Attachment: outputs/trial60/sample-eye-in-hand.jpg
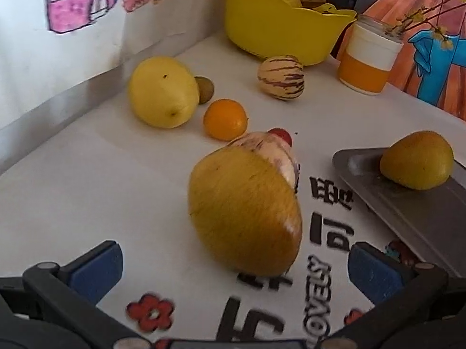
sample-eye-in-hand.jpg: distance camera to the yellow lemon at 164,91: 0.25 m.
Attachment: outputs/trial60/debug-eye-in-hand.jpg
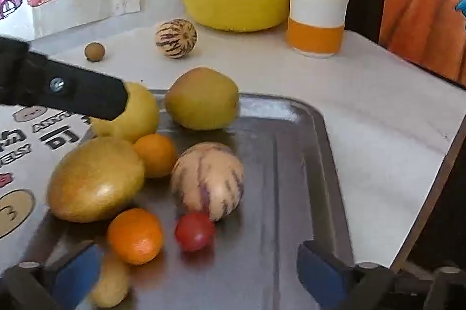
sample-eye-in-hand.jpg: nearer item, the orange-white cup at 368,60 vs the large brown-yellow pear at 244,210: The large brown-yellow pear.
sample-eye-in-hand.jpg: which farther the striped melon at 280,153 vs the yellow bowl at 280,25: The yellow bowl.
